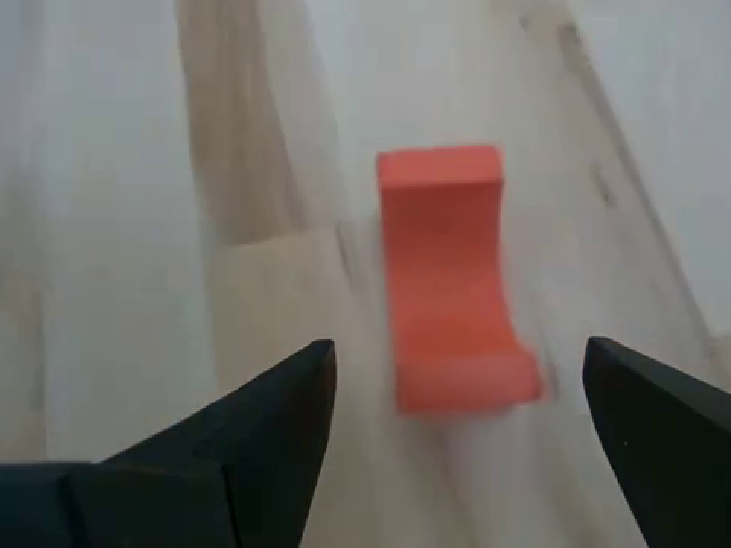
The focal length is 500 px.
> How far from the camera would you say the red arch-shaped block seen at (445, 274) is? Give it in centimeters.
11.7
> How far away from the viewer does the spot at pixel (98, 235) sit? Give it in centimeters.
14.6
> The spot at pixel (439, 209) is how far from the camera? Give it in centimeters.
11.4
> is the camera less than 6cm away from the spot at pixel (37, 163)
no
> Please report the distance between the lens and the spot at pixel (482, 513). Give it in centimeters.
11.4
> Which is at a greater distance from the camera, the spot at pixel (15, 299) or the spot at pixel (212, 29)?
spot at pixel (212, 29)
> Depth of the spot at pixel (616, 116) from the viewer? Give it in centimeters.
14.5
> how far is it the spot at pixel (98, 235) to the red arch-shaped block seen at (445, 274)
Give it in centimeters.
9.9
